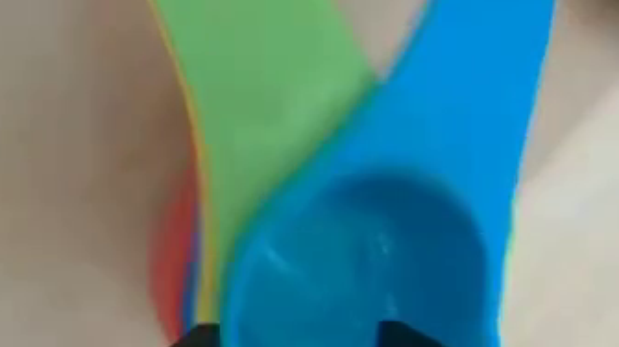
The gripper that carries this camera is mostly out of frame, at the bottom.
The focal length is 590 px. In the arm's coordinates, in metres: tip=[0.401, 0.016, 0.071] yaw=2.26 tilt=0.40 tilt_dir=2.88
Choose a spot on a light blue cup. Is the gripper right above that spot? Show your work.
Light blue cup: pixel (370, 270)
Spot straight below the gripper: (257, 317)
Offset right in the picture ≈ 0.028 m
Offset up in the picture ≈ 0.008 m
Picture right, in the arm's axes = (cos(yaw), sin(yaw)) = (cos(2.26), sin(2.26)) = (-0.636, 0.772)
Picture up, in the arm's axes = (-sin(yaw), cos(yaw)) = (-0.772, -0.636)
Move = offset right × picture right + offset up × picture up = 0.028 × (-0.636, 0.772) + 0.008 × (-0.772, -0.636) = (-0.024, 0.017) m
Goal = tip + move = (0.401, 0.016) + (-0.024, 0.017) = (0.377, 0.033) m
Length of the move = √((-0.024)² + 0.017²) = 0.029 m
Lined up (within 0.02 m)? 0.029 ≥ 0.02, so no
